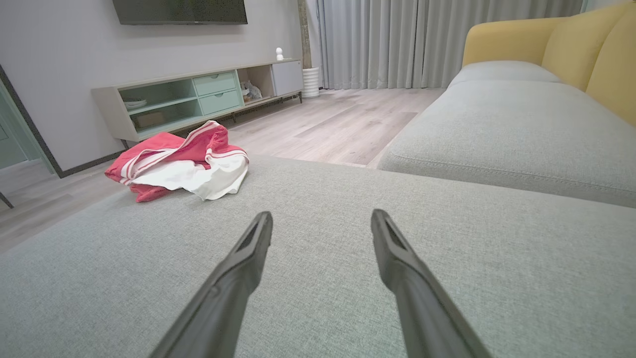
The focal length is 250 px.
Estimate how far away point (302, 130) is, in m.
2.00
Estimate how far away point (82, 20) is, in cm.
150.2
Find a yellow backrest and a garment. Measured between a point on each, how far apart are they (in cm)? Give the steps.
Yellow backrest: pixel (579, 35), depth ≈ 118.2 cm
Garment: pixel (195, 163), depth ≈ 43.3 cm
Offset in the image plane ≈ 176.9 cm
Depth offset = 118.2 - 43.3 = 74.9 cm
Straight-line distance = sqrt(offset in the image plane^2 + depth offset^2) = sqrt(176.9^2 + 74.9^2) = 192.1 cm
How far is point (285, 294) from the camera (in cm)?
20.3
